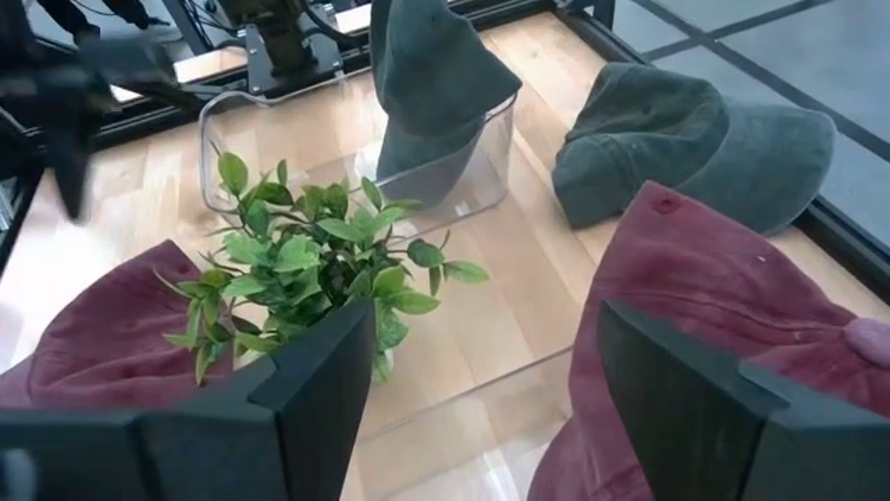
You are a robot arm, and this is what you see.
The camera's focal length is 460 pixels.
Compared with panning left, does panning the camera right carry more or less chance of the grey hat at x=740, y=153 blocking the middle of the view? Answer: more
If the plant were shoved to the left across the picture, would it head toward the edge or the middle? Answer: the edge
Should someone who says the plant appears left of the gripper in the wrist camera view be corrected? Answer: no
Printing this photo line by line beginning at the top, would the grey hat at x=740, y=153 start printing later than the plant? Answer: no
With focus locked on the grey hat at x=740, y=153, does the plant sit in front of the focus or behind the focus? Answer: in front of the focus
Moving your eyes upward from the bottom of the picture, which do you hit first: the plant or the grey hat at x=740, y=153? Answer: the plant
